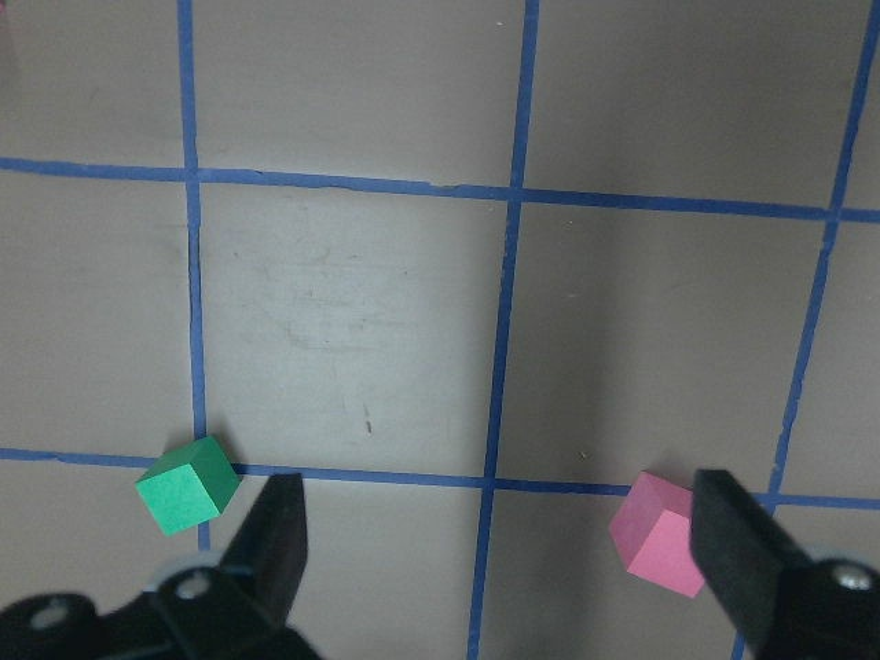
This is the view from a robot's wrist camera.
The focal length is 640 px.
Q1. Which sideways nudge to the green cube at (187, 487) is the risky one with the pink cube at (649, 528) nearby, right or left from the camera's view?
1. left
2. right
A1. 2

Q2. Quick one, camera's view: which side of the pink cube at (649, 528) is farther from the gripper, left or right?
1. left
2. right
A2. 2

